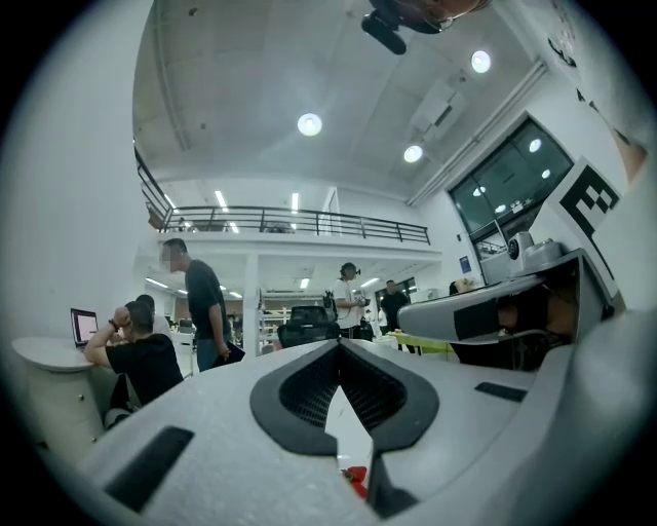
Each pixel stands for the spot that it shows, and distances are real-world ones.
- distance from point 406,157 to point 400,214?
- Approximately 6.4 ft
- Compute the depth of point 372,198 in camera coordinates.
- Approximately 16.3 ft
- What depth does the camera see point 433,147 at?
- Approximately 12.4 ft
